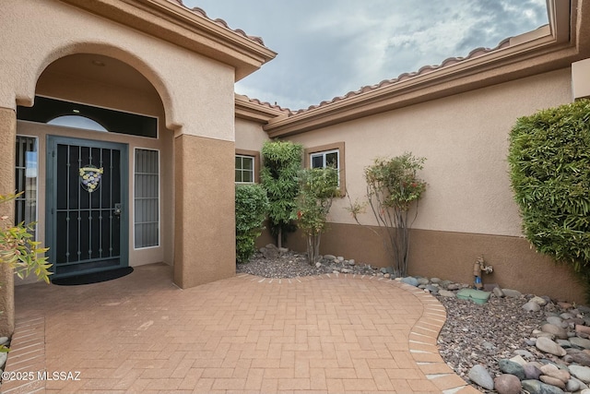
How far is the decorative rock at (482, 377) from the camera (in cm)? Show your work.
Endpoints: (470, 369), (493, 389)
Real size: about 31.4 cm
Apparent size = sqrt((493 - 470)^2 + (389 - 369)^2) = 30 px
Focal length: about 260 px
Distance from the camera = focal length * real size / apparent size = 260 * 31.4 / 30 = 272.1 cm
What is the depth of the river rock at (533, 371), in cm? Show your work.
Endpoints: (524, 371), (541, 371)
Real size: about 18.0 cm
Apparent size = 541 - 524 = 17 px
Distance from the camera = focal length * real size / apparent size = 260 * 18.0 / 17 = 275.3 cm
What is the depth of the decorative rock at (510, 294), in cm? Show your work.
Endpoints: (502, 291), (522, 294)
Real size: about 38.5 cm
Apparent size = sqrt((522 - 502)^2 + (294 - 291)^2) = 20 px
Distance from the camera = focal length * real size / apparent size = 260 * 38.5 / 20 = 500.5 cm
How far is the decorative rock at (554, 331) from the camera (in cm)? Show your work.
Endpoints: (541, 326), (567, 335)
Real size: about 37.0 cm
Apparent size = sqrt((567 - 541)^2 + (335 - 326)^2) = 28 px
Distance from the camera = focal length * real size / apparent size = 260 * 37.0 / 28 = 343.6 cm
